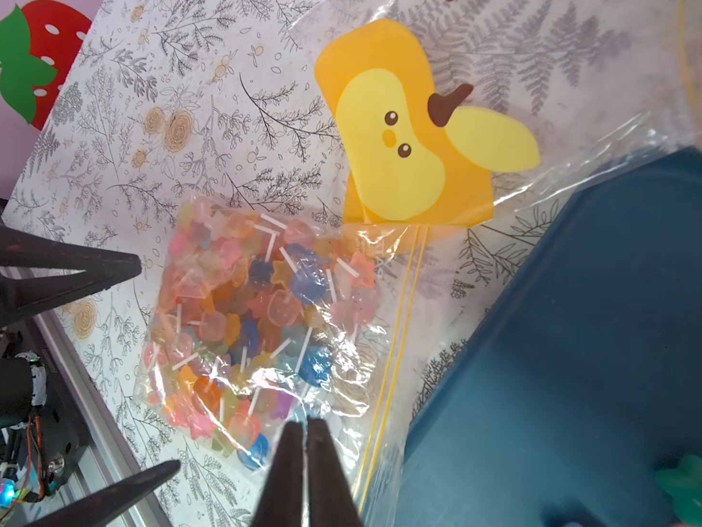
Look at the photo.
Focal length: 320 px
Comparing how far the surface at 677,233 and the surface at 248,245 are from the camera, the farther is the surface at 248,245.
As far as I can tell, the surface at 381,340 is 205mm from the camera.
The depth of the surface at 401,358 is 200mm.
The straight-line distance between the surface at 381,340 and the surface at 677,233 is 142mm.
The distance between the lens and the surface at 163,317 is 233mm.
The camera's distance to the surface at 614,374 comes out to 166mm.
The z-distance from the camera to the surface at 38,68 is 385mm.
